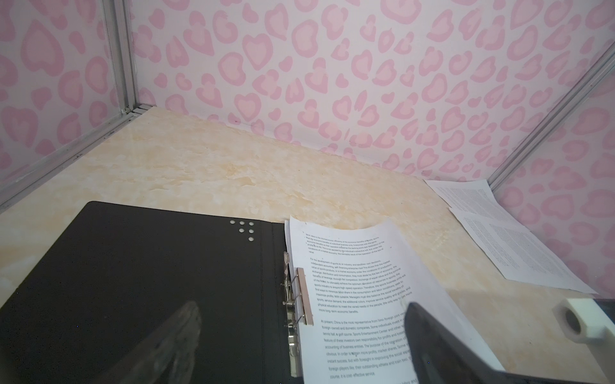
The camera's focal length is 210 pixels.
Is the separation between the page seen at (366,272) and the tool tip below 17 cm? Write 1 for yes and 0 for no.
0
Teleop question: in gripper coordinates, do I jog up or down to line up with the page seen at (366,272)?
down
